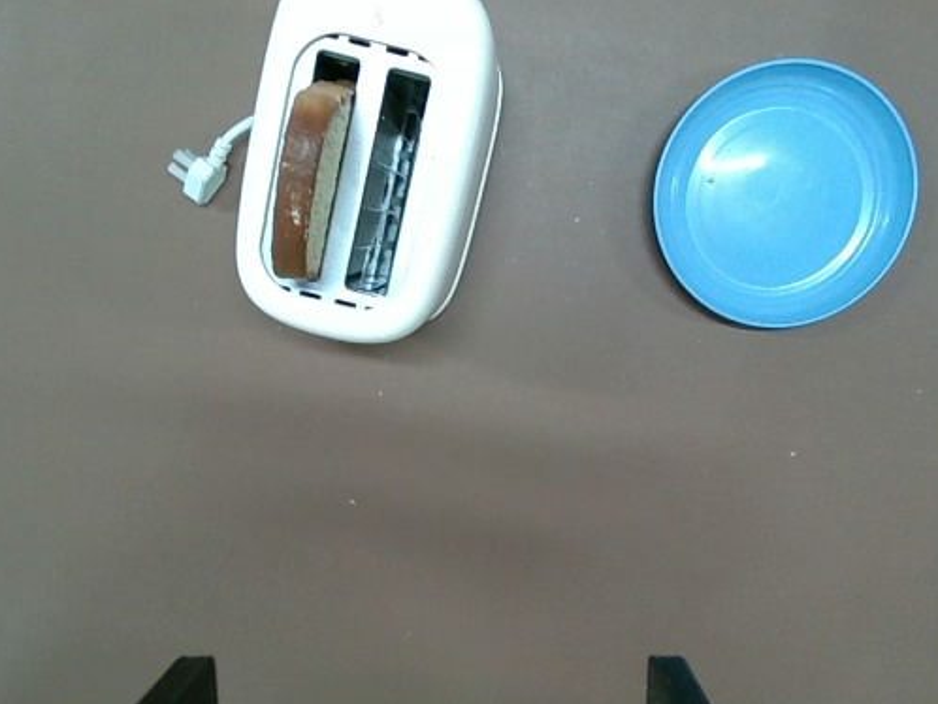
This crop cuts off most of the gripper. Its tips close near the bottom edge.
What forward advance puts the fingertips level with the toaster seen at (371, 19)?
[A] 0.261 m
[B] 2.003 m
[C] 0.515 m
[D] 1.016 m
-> [A] 0.261 m
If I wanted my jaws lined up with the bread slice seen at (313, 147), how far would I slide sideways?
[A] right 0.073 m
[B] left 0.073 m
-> [B] left 0.073 m
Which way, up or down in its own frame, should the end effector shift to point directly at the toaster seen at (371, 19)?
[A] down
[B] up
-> [B] up
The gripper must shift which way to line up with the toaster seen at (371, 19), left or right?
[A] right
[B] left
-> [B] left
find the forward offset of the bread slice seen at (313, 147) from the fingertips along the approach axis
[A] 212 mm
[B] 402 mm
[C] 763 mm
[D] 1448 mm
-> [A] 212 mm
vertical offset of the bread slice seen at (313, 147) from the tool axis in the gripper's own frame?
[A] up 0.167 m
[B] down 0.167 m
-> [A] up 0.167 m
